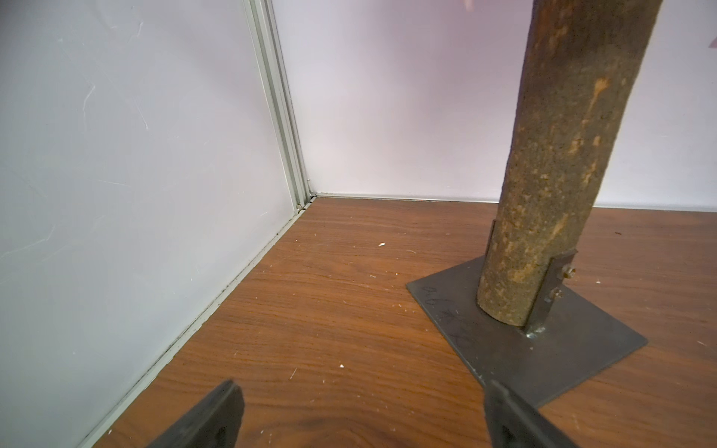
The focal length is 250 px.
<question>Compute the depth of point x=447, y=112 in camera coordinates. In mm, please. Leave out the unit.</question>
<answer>406</answer>
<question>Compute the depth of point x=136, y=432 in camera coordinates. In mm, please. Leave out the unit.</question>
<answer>196</answer>
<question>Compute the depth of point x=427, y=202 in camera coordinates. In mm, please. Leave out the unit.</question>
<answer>429</answer>
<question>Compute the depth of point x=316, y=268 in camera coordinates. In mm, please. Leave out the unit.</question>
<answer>327</answer>
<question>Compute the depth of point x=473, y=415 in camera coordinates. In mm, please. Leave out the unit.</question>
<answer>179</answer>
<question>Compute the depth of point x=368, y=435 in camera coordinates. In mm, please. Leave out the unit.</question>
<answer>176</answer>
